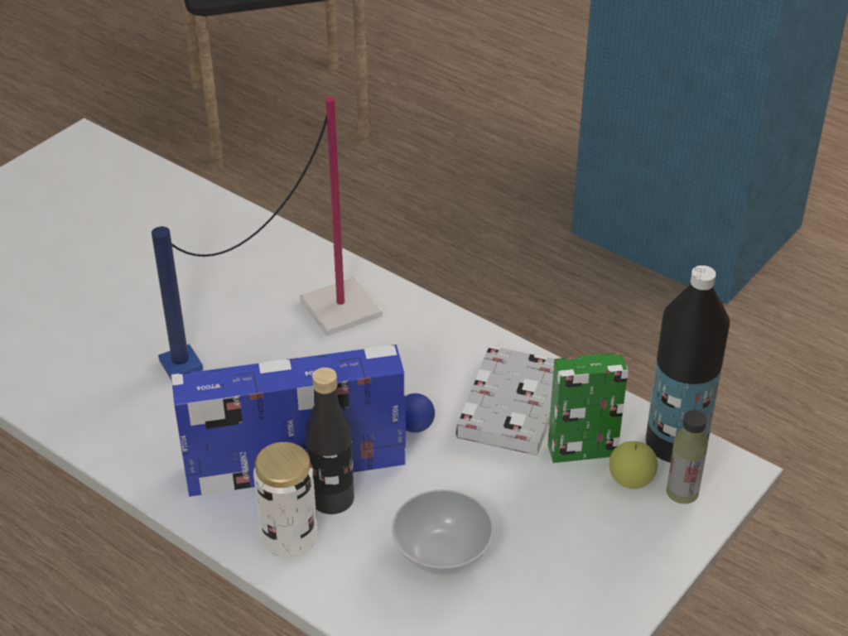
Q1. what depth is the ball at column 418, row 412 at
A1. 6.7 ft

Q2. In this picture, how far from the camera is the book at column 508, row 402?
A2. 6.9 ft

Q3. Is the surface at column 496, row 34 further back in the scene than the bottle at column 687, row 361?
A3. yes

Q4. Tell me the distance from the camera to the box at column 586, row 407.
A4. 6.5 ft

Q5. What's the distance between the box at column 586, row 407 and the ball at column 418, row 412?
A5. 0.8 ft

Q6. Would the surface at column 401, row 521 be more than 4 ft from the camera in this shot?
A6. yes

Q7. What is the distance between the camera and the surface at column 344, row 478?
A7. 6.3 ft

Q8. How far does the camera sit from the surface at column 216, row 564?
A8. 6.3 ft

